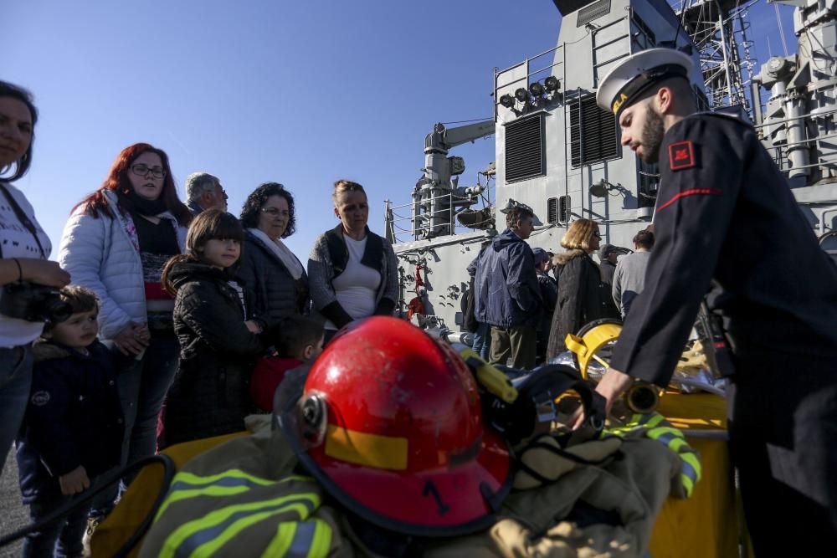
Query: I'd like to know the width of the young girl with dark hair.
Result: Approximately 0.32 meters.
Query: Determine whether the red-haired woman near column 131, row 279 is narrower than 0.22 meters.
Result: nope
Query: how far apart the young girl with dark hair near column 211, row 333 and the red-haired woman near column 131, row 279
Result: Somewhere around 0.54 meters.
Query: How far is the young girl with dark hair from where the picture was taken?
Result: 2.01 meters, roughly.
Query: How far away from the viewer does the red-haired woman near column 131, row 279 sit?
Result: Maybe 2.28 meters.
